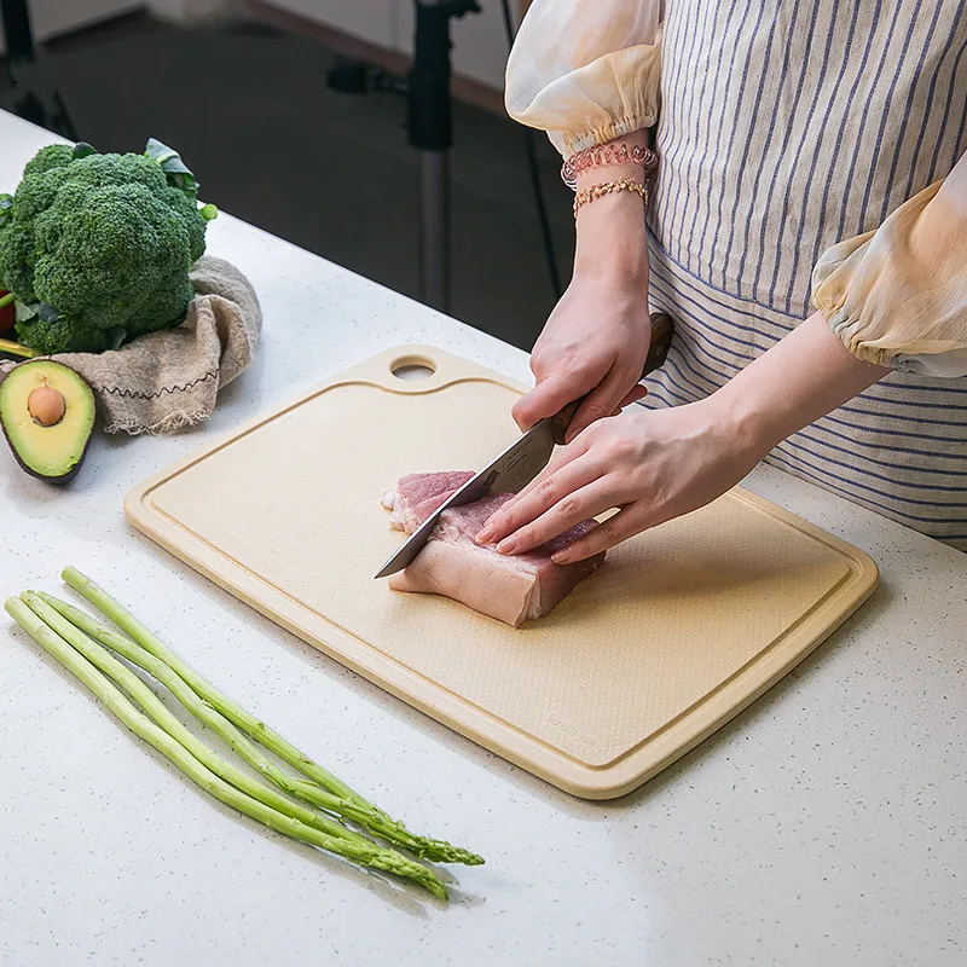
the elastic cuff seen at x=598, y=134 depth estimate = 1.39 m
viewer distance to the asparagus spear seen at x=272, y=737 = 1.14 m
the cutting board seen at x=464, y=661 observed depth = 1.19 m
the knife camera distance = 1.29 m
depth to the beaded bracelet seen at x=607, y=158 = 1.39 m
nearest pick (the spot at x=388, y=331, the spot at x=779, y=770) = The spot at x=779, y=770
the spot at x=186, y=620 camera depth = 1.23 m
